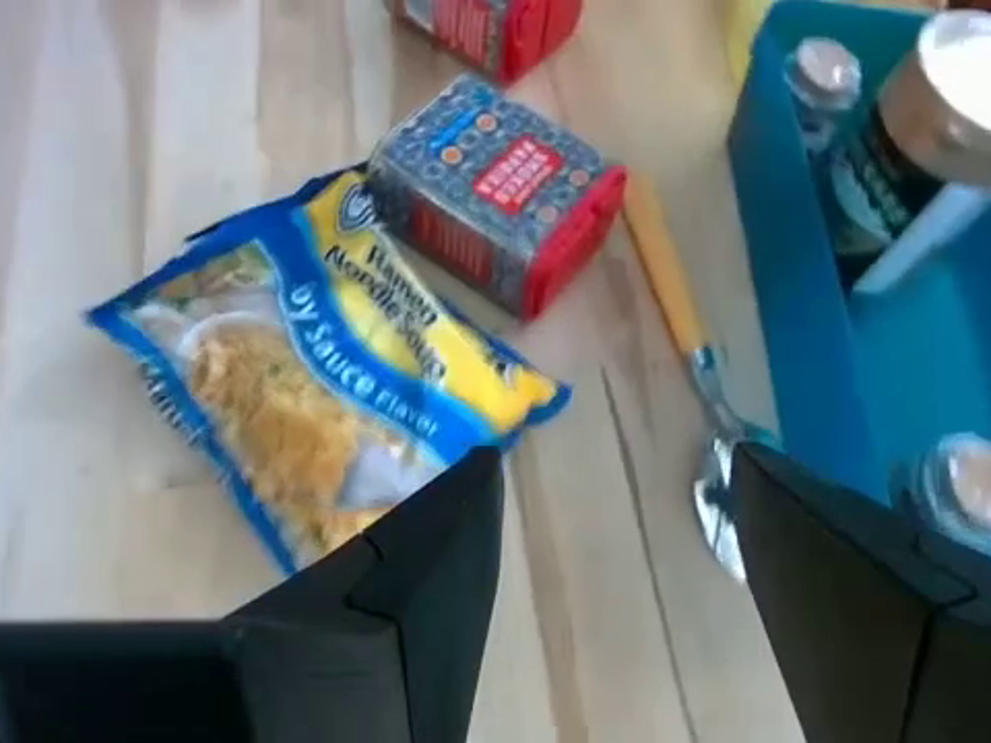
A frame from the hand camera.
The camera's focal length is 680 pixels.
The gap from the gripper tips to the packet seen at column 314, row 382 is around 14.9 centimeters.
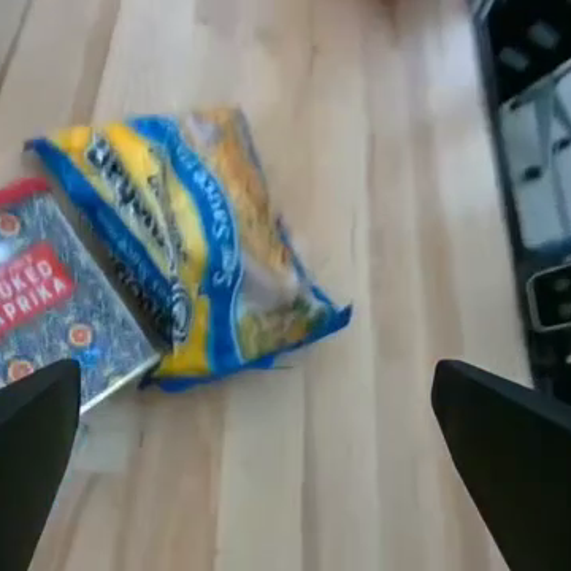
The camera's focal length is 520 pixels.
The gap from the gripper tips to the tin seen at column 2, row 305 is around 9.9 centimeters.
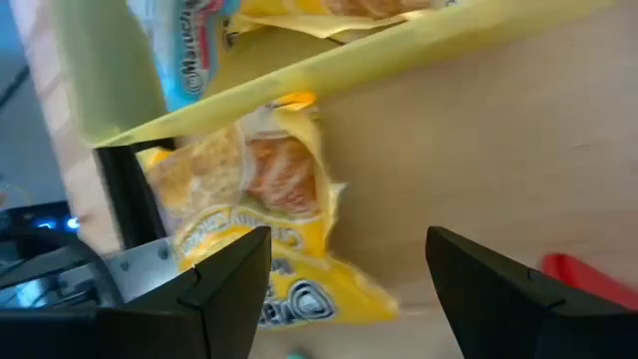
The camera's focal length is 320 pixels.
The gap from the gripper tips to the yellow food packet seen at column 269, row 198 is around 4.3 centimeters.
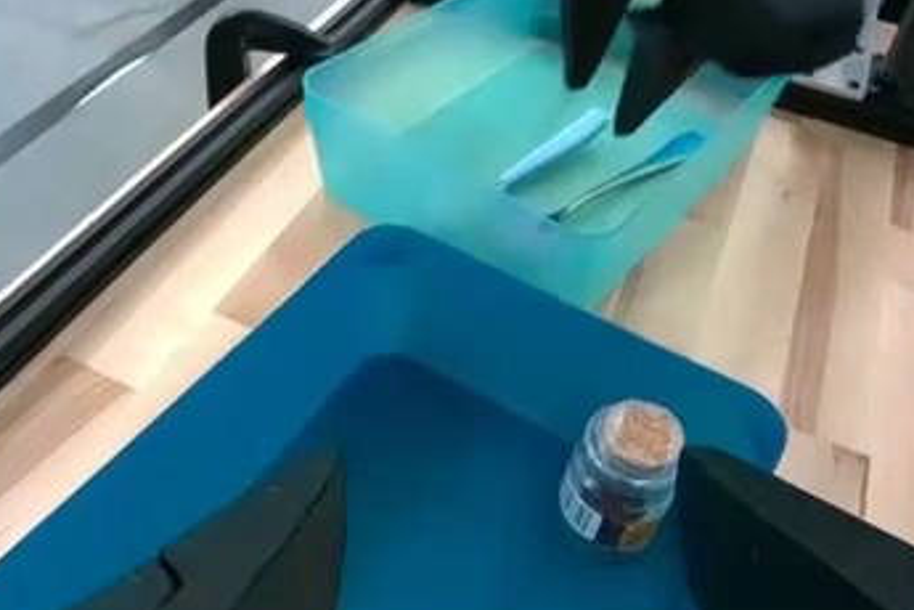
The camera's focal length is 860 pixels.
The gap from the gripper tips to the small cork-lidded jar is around 20.7 centimeters.
